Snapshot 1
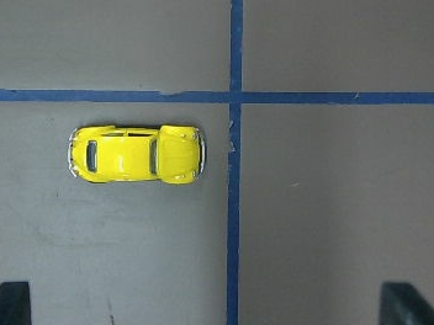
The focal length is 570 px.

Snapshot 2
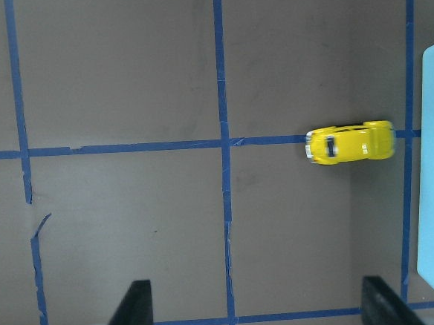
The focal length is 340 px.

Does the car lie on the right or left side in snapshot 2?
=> right
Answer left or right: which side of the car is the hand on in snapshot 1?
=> right
